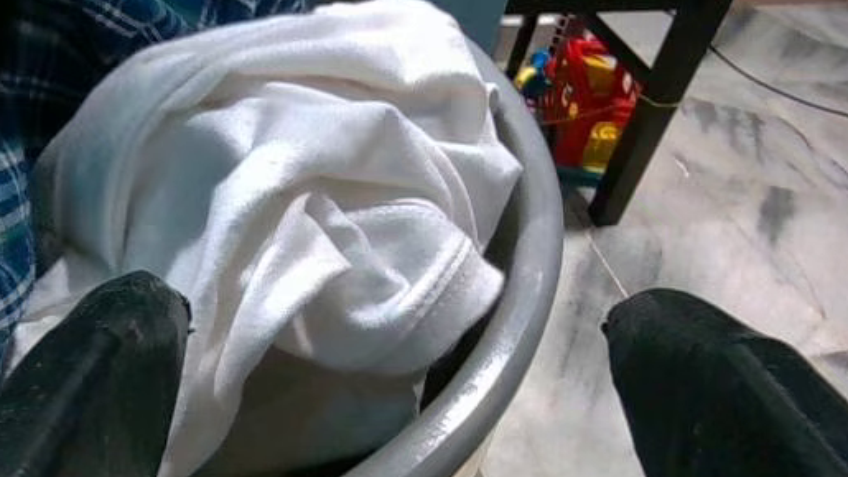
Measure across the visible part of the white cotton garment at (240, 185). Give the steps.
Actual size ≈ 8.2 cm
Edge pixels: (174, 42), (325, 367)
Size in pixels = √((325 - 174)² + (367 - 42)²) = 358 px
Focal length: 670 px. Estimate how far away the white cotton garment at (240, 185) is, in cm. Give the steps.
Distance = focal length · actual size / size in pixels = 670 · 8.2 / 358 = 15.3 cm
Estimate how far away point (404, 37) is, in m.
0.184
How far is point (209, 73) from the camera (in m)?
0.144
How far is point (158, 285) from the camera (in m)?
0.098
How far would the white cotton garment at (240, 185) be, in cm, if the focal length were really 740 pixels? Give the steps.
Distance = focal length · actual size / size in pixels = 740 · 8.2 / 358 = 16.9 cm
